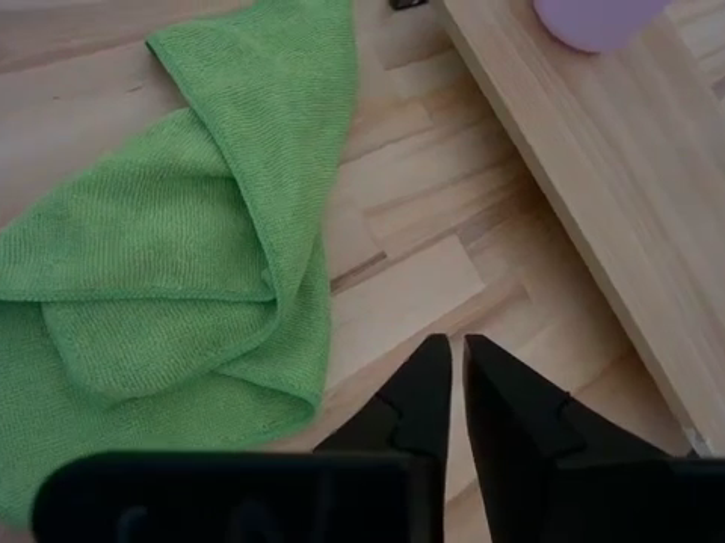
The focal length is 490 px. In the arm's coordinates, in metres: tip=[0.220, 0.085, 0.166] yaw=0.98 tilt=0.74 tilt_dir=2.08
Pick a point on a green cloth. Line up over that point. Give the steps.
Green cloth: at (153, 287)
Where the gripper would land: (314, 398)
Gap right in the picture ≈ -0.081 m
Gap up in the picture ≈ 0.049 m
Picture right, in the arm's axes = (cos(yaw), sin(yaw)) = (cos(0.98), sin(0.98)) = (0.557, 0.830)
Picture up, in the arm's axes = (-sin(yaw), cos(yaw)) = (-0.830, 0.557)
Move = gap right × picture right + gap up × picture up = -0.081 × (0.557, 0.830) + 0.049 × (-0.830, 0.557) = (-0.086, -0.040) m
New position = tip + move = (0.220, 0.085) + (-0.086, -0.040) = (0.134, 0.045) m
Distance to move = √((-0.086)² + (-0.040)²) = 0.095 m
Lined up to begin with (within 0.02 m)? 0.095 ≥ 0.02, so no
